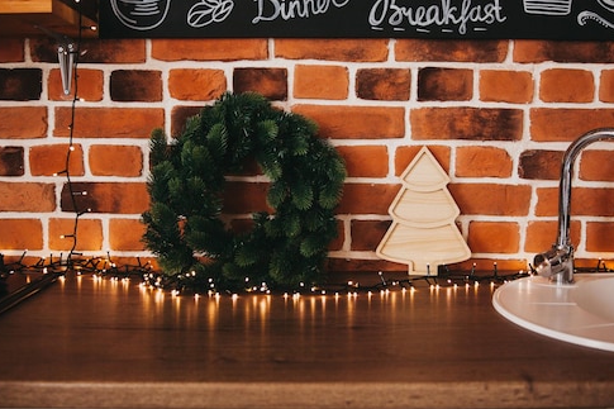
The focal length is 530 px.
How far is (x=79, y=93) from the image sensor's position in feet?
4.30

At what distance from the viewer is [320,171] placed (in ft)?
3.91

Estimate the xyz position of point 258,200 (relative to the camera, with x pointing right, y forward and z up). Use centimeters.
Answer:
(-12, 133, 1)

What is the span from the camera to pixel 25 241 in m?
1.36

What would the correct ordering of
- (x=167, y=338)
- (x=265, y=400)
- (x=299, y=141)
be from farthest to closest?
(x=299, y=141), (x=167, y=338), (x=265, y=400)

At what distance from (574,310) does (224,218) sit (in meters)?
0.80

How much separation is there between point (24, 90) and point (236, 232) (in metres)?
0.63

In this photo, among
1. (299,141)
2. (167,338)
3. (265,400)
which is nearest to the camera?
(265,400)

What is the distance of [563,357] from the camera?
0.81 m

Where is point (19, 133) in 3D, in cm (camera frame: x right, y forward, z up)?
(-71, 133, 18)

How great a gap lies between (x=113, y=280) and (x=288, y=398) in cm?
65

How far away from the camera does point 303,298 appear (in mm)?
1111

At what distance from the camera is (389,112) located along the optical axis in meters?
1.30

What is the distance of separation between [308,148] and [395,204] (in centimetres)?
26

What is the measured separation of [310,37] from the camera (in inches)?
49.8

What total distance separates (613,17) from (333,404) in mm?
1123

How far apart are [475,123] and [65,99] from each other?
1018mm

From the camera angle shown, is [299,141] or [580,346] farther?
[299,141]

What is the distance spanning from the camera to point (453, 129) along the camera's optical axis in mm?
1300

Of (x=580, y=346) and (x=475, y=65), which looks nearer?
(x=580, y=346)

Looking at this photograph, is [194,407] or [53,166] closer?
[194,407]

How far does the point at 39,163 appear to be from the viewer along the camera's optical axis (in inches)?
52.5

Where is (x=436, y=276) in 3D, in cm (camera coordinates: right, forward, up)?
(30, 125, -17)
